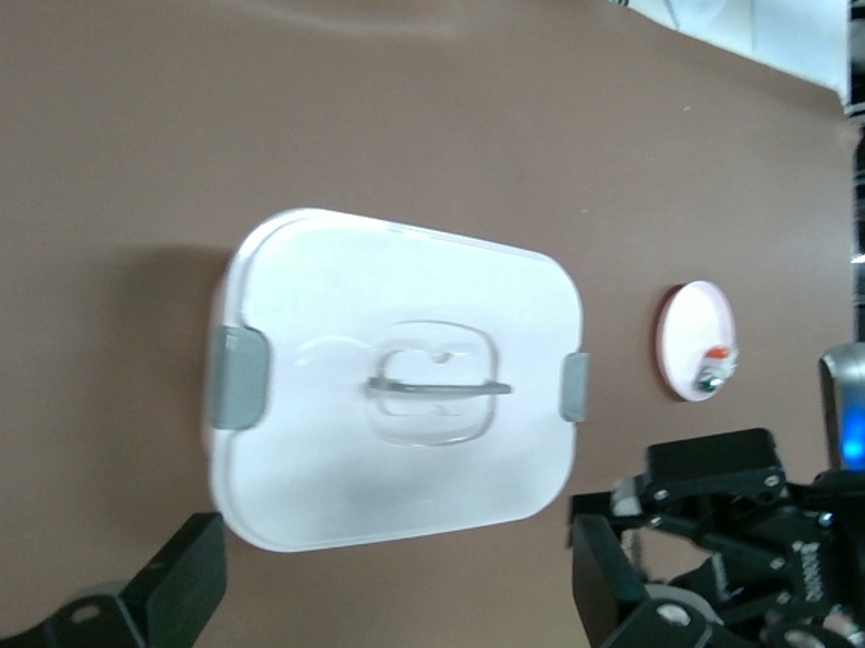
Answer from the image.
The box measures 23.6 cm across.
